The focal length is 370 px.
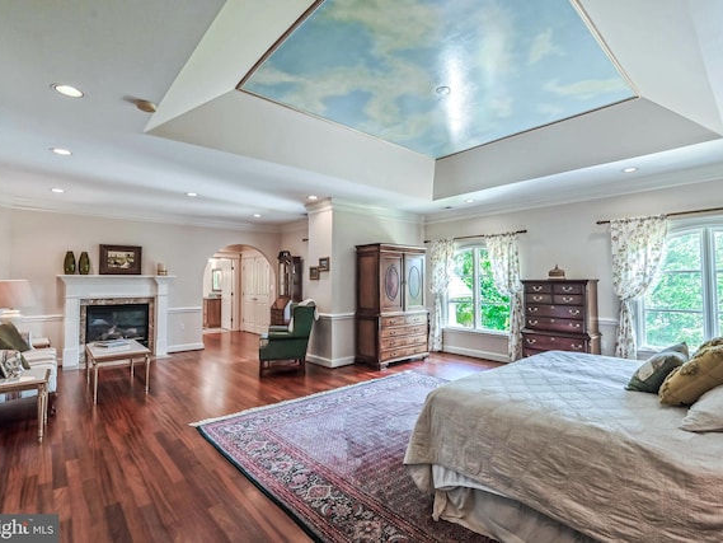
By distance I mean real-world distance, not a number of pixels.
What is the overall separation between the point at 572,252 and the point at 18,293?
748 centimetres

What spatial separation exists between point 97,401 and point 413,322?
4279mm

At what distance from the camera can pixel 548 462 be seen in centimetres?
163

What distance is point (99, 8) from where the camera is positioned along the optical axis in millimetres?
1787

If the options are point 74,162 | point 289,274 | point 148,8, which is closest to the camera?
point 148,8

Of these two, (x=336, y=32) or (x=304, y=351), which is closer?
(x=336, y=32)

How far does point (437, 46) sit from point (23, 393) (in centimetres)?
537

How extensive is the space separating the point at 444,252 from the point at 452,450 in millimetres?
4954

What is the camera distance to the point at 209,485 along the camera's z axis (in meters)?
2.47

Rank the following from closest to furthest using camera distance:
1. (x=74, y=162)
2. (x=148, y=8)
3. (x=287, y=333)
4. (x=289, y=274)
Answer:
(x=148, y=8)
(x=74, y=162)
(x=287, y=333)
(x=289, y=274)

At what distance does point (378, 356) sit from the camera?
220 inches

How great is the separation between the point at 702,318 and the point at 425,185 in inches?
148

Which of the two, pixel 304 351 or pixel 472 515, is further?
pixel 304 351

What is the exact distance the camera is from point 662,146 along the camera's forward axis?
11.3 ft

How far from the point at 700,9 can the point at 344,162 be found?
10.6 feet

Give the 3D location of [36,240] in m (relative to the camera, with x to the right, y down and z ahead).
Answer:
(-5.11, -0.48, 6.01)

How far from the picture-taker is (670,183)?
4.29 metres

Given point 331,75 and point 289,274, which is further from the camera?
point 289,274

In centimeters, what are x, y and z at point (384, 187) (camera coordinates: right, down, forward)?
(32, -113, 493)

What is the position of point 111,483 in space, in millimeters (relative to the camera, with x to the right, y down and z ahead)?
(-1644, 1399, 2493)

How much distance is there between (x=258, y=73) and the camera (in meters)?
3.06

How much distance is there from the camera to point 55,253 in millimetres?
6161

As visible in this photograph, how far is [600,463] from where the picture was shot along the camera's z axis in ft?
4.89
